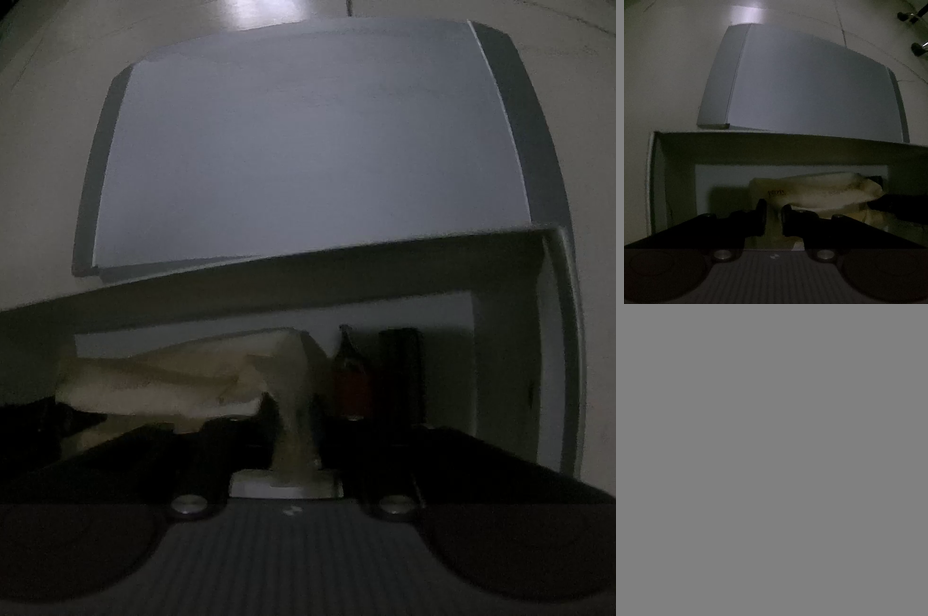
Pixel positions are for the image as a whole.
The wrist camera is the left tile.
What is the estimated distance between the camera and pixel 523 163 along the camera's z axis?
22.0 cm

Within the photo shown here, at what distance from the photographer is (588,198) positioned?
20.6 centimetres

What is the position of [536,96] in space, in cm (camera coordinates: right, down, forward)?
(19.4, -18.2, 21.1)

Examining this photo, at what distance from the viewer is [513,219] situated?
0.224 m

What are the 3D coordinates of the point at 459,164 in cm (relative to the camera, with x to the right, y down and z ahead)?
(11.4, -10.9, 23.3)

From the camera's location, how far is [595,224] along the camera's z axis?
0.674 ft

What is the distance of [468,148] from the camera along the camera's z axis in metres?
0.231

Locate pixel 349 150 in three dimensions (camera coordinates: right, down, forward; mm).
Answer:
(32, -120, 249)

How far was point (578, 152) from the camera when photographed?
0.675ft

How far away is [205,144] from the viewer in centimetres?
27.3

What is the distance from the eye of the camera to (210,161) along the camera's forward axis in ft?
0.891

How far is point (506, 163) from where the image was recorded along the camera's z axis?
0.736 feet
